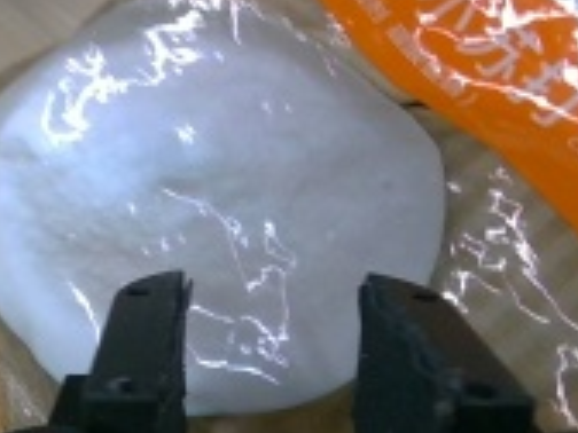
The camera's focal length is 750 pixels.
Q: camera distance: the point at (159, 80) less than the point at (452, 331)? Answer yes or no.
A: No.
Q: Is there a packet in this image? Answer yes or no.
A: Yes.
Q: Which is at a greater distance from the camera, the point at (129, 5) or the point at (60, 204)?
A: The point at (129, 5), I'd say.
